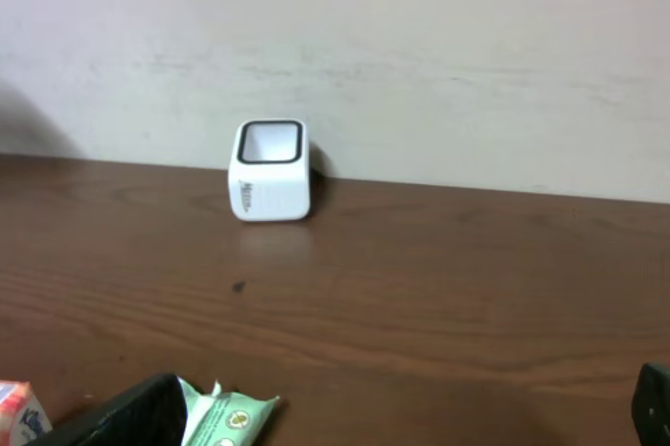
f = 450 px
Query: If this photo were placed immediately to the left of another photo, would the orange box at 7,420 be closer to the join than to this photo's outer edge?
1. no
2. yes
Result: 1
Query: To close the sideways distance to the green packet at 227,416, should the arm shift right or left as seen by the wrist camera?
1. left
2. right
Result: 1
